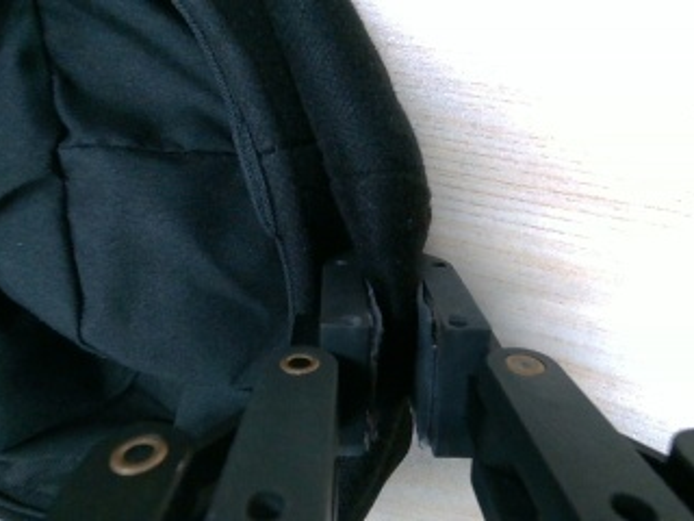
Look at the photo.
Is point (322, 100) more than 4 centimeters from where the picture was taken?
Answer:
Yes
